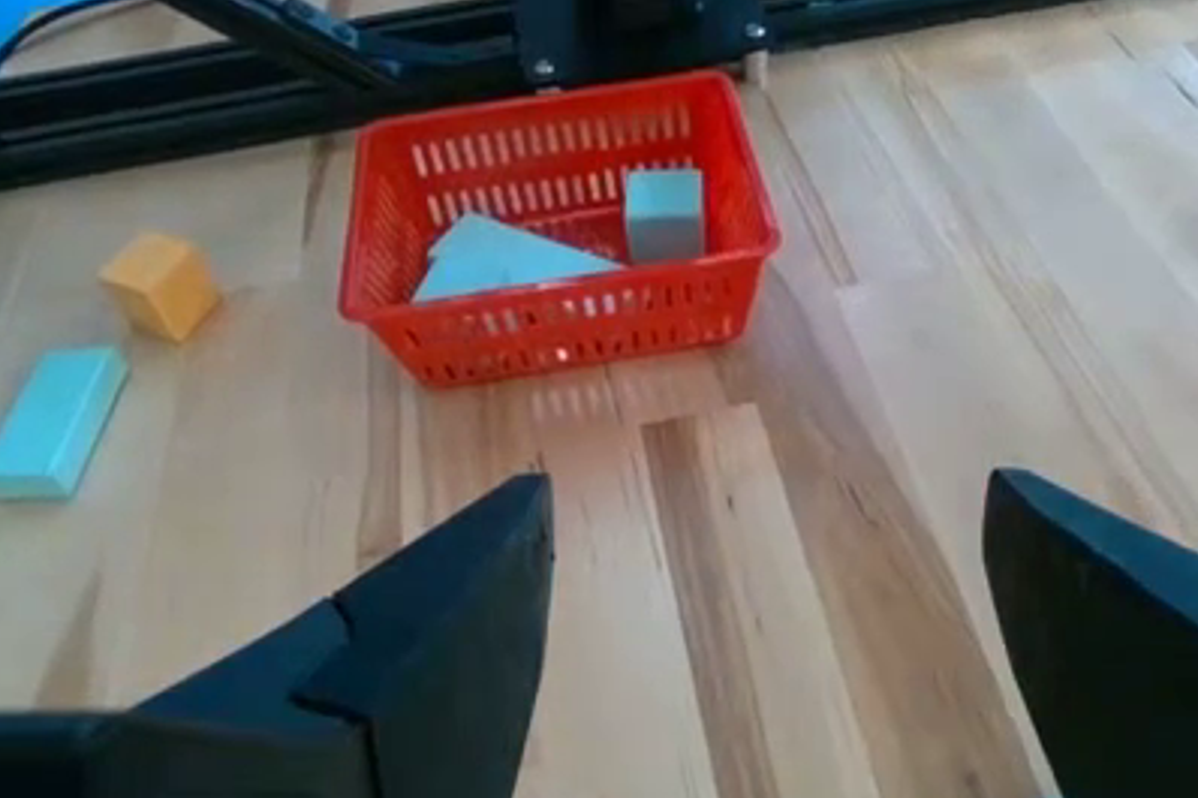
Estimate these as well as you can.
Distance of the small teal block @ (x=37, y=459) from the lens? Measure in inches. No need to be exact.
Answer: 14 in.
